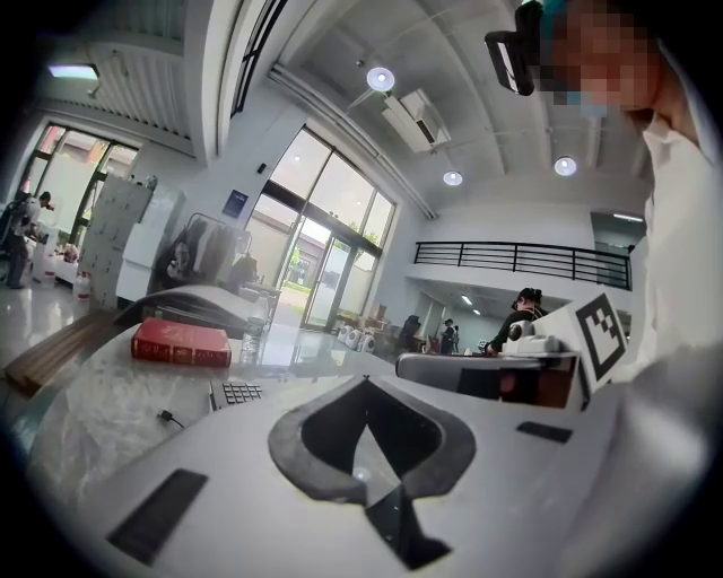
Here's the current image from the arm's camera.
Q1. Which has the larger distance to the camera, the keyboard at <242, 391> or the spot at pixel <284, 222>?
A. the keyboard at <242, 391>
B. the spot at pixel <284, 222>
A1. B

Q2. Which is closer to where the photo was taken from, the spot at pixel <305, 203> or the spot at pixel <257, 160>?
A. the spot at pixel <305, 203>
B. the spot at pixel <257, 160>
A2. B

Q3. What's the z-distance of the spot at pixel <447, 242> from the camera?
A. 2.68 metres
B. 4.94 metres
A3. B

